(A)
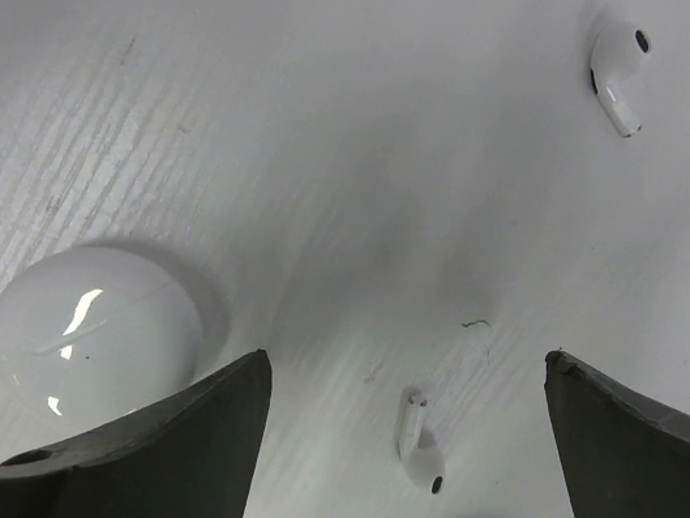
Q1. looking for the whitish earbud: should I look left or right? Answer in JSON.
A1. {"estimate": "right"}

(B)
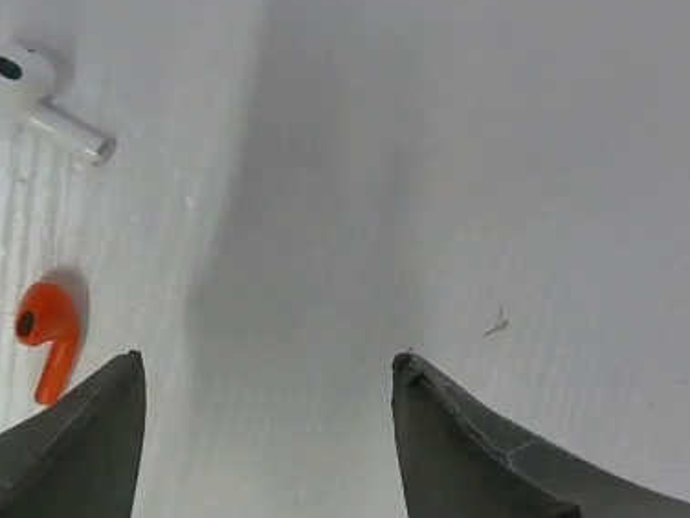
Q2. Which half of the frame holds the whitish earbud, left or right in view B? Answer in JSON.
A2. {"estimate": "left"}

